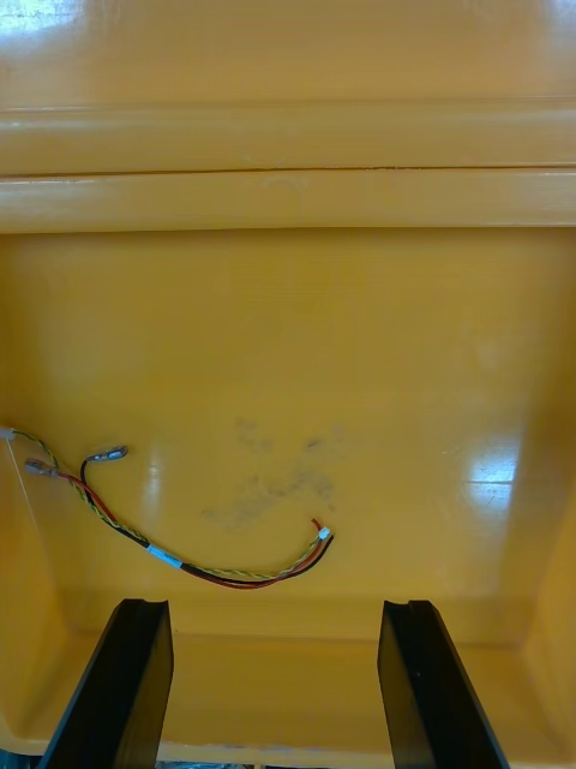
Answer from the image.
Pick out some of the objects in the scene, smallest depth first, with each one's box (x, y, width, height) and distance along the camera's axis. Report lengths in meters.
yellow plastic bin: [0, 0, 576, 769], 0.200 m
wire harness: [0, 428, 334, 162], 0.287 m

